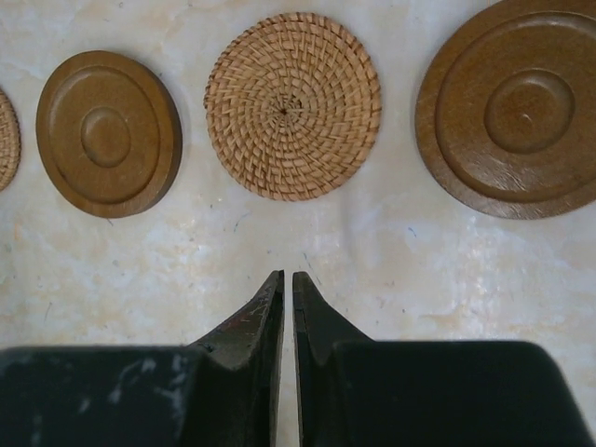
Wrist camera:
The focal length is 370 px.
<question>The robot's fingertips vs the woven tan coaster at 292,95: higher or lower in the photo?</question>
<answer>Lower.</answer>
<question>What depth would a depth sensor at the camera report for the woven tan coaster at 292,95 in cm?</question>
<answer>Around 21.2 centimetres.</answer>
